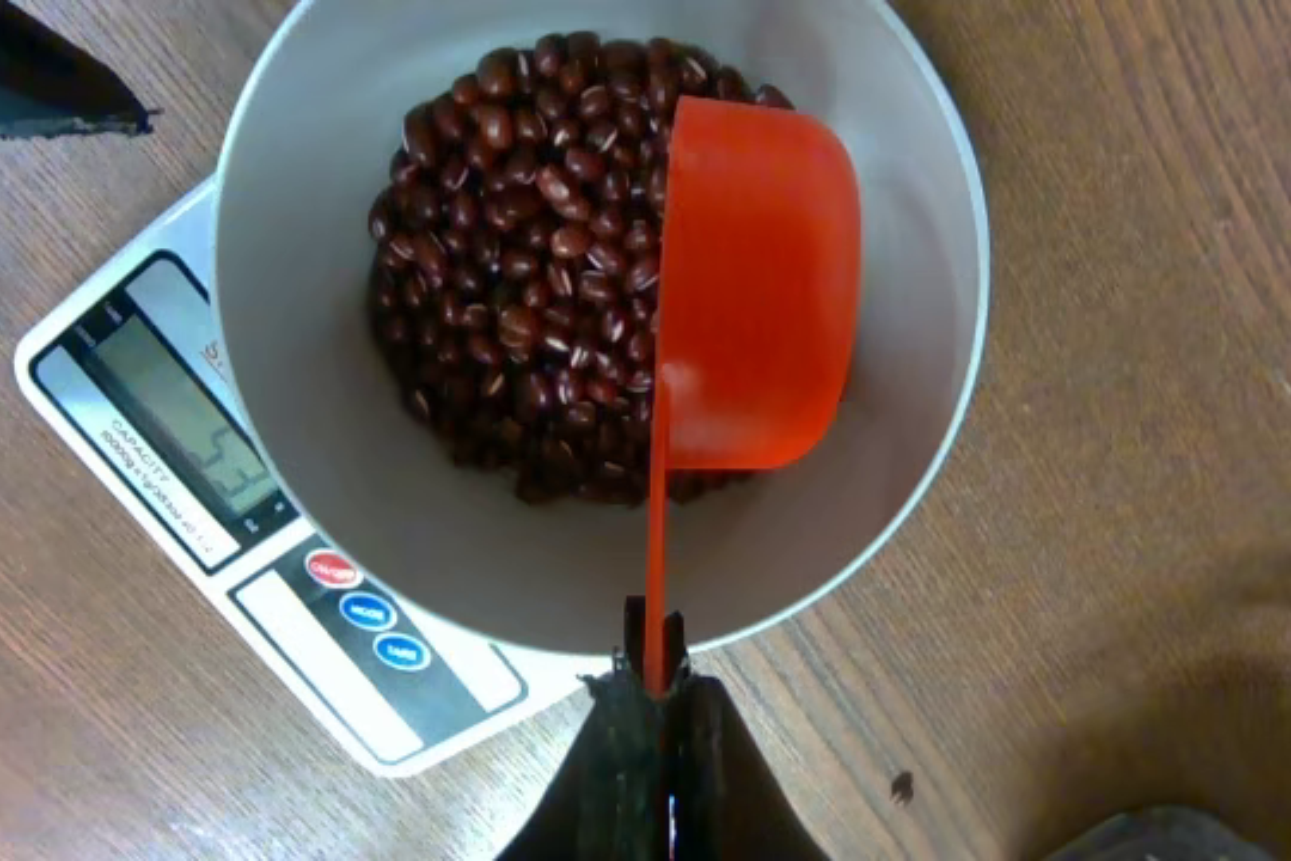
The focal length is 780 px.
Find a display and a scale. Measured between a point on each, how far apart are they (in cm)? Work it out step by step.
Display: at (154, 391), depth ≈ 19.0 cm
Scale: at (405, 682), depth ≈ 21.2 cm
Gap in the image plane ≈ 9.6 cm
Depth gap = 21.2 − 19.0 = 2.2 cm
Straight-line distance = √(gap in the image plane² + depth gap²) = √(9.6² + 2.2²) = 9.8 cm
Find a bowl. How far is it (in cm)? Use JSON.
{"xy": [522, 572], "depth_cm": 15.1}
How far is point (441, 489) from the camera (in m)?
0.16
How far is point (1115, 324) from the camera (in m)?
0.21
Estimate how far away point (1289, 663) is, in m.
0.23
